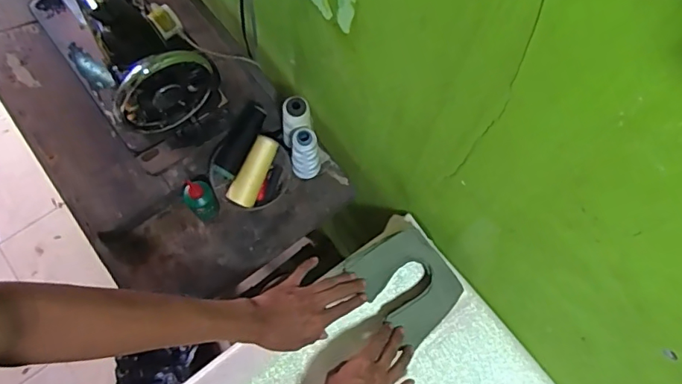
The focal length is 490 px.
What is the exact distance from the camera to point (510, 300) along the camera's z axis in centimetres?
69.3

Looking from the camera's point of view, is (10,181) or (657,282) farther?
(10,181)

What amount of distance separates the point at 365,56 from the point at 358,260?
28.7cm

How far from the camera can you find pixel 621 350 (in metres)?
0.526

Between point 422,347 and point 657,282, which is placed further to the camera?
point 422,347

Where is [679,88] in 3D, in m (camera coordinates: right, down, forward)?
(0.204, -0.062, 0.298)

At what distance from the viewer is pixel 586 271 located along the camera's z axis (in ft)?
1.624

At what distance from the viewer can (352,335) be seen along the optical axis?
72.6 centimetres

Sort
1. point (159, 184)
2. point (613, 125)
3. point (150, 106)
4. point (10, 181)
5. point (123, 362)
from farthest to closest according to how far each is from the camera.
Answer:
point (10, 181) > point (123, 362) > point (159, 184) > point (150, 106) > point (613, 125)

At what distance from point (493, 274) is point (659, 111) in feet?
1.367

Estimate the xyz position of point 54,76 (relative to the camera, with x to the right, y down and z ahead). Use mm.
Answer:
(-477, -193, 823)

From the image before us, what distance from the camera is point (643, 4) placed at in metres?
0.286

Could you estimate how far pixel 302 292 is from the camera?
0.650 metres

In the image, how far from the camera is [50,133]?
0.785 metres

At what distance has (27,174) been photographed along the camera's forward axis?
58.99 inches

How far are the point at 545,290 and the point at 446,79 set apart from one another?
0.289 meters

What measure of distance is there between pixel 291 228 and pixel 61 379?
0.927 metres

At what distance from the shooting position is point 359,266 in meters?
0.716

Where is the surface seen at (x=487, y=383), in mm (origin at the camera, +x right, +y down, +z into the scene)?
(213, 279, 715)

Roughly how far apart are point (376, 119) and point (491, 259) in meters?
0.262

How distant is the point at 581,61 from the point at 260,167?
50.0 centimetres

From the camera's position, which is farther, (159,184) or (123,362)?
(123,362)

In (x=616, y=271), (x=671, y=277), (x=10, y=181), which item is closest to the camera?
(x=671, y=277)
